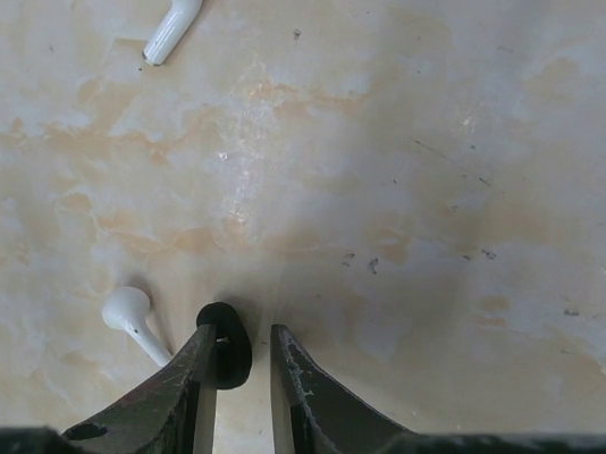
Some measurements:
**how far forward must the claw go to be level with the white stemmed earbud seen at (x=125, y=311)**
0.5 inches

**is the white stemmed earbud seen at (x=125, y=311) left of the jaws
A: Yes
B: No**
A

